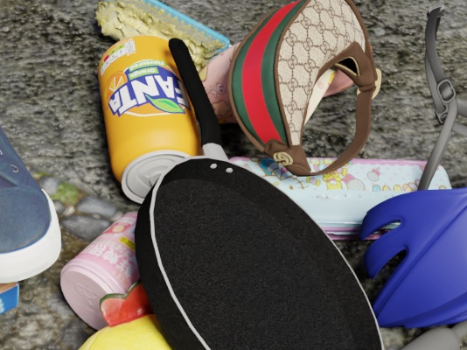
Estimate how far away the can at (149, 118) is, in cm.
70.8
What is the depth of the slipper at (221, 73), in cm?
75.5
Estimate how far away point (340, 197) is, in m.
0.698
